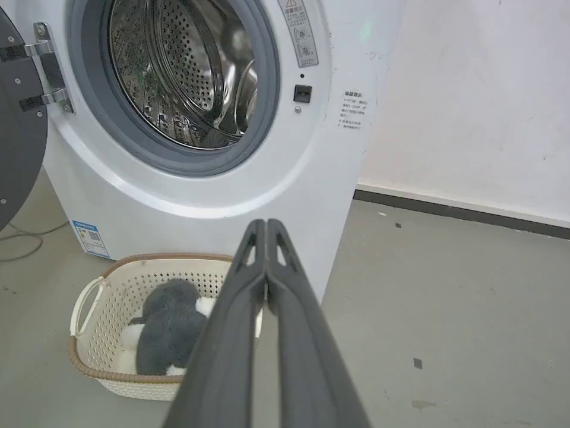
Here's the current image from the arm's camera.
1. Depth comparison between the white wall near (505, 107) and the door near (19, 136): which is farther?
The white wall.
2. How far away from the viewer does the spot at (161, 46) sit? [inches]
29.7 inches.
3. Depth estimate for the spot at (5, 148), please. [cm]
39.8 centimetres.
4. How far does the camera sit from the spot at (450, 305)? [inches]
29.0 inches.
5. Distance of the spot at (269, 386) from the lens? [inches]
20.6 inches.
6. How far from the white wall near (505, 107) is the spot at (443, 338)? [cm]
61.9 centimetres.
